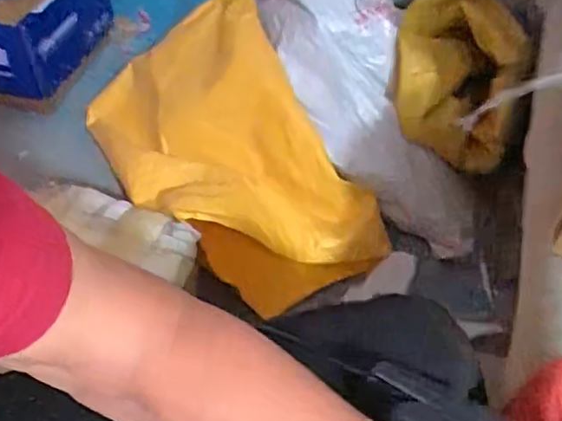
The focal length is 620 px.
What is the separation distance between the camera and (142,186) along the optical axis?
1.018 metres

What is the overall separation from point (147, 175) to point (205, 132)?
0.119 metres

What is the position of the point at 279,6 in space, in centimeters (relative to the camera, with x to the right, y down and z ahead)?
(-0.4, -34.5, 106.8)

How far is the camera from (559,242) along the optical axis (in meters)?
0.489

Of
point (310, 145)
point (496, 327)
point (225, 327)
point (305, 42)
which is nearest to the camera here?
point (225, 327)

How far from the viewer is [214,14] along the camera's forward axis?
1.138 metres

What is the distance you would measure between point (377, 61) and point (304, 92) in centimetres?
13.4

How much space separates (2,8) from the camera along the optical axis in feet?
3.432

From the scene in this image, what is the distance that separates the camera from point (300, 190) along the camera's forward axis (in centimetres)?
98.6

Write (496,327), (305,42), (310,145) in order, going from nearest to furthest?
(496,327) → (310,145) → (305,42)

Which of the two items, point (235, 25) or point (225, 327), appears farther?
point (235, 25)

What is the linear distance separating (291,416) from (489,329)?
0.657m

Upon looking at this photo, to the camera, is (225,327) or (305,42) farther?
(305,42)

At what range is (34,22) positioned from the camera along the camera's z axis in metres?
1.092

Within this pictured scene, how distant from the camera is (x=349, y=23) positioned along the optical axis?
3.402ft

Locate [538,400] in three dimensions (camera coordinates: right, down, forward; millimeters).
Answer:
(162, 121, 396)

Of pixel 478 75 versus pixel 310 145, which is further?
pixel 478 75

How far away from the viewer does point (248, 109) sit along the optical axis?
0.976 m

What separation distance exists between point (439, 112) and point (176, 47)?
0.448 metres

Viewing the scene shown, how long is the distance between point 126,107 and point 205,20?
21.7 cm

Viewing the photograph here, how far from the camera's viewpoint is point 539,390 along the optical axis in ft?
1.326

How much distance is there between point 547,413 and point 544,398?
0.039 ft

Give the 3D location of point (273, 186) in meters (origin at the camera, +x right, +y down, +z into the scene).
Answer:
(-0.013, -0.037, 0.984)
